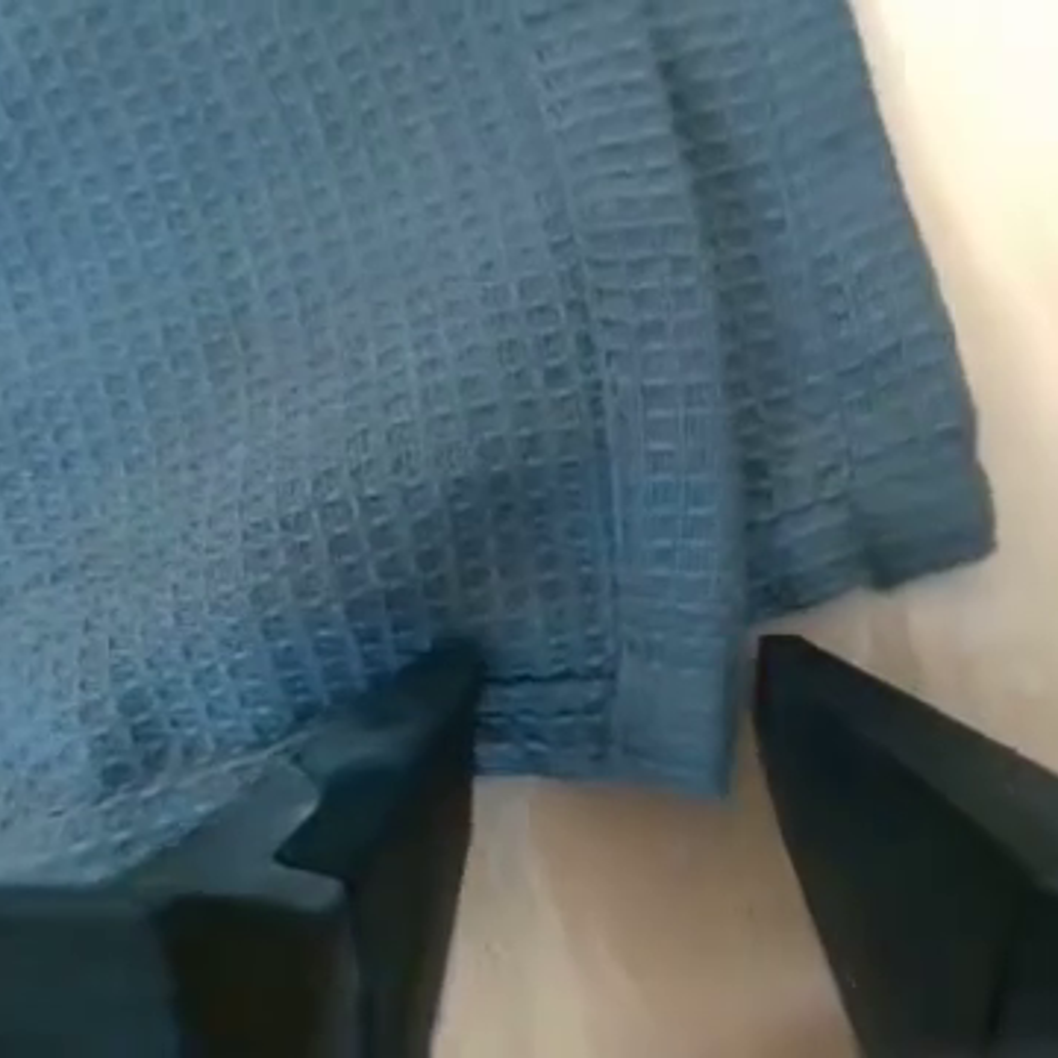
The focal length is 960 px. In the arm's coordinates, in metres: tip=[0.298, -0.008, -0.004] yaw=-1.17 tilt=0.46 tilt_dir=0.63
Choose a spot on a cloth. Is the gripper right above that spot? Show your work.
Cloth: pixel (210, 348)
Spot straight below the gripper: (625, 694)
Gap right in the picture ≈ -0.047 m
Gap up in the picture ≈ 0.040 m
Picture right, in the arm's axes = (cos(yaw), sin(yaw)) = (cos(-1.17), sin(-1.17)) = (0.390, -0.921)
Picture up, in the arm's axes = (-sin(yaw), cos(yaw)) = (0.921, 0.390)
Move = gap right × picture right + gap up × picture up = -0.047 × (0.390, -0.921) + 0.040 × (0.921, 0.390) = (0.019, 0.059) m
New position = tip + move = (0.298, -0.008) + (0.019, 0.059) = (0.317, 0.051) m
Distance to move = √(0.019² + 0.059²) = 0.062 m
Lined up (within 0.02 m)? 0.062 ≥ 0.02, so no
